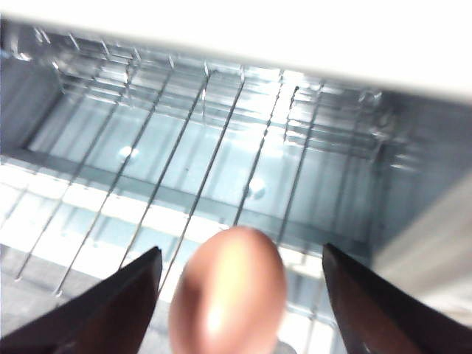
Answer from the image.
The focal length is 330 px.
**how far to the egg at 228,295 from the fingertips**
Approx. 1.8cm

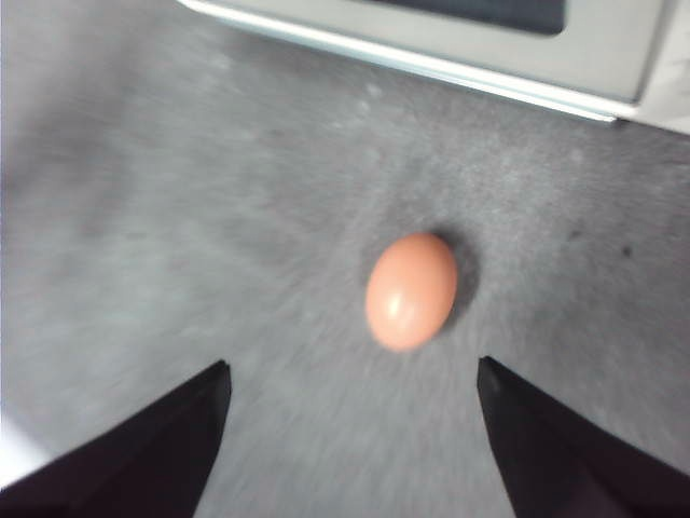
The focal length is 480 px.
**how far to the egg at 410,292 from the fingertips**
Approx. 11.1cm

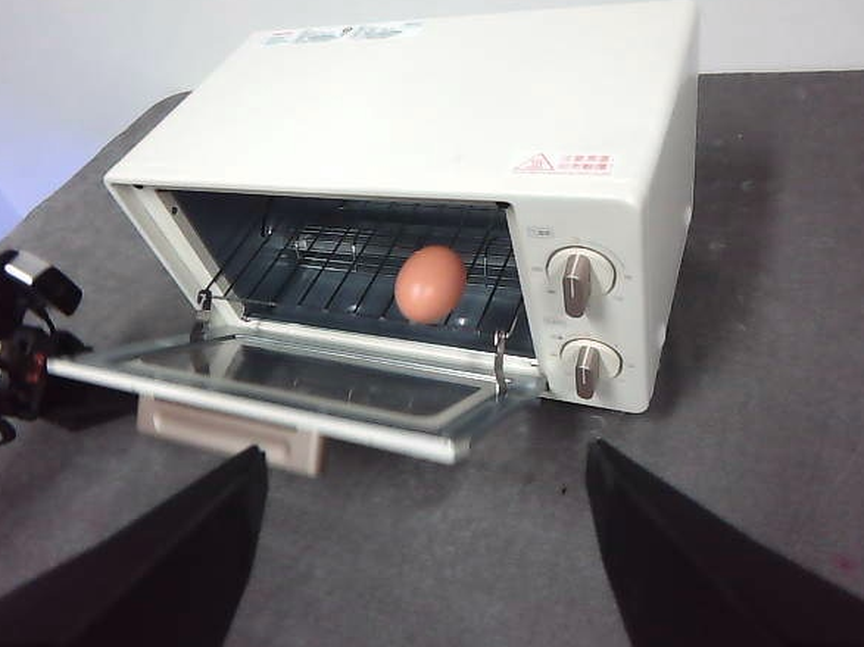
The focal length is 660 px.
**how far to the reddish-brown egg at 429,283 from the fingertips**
Approx. 29.8cm

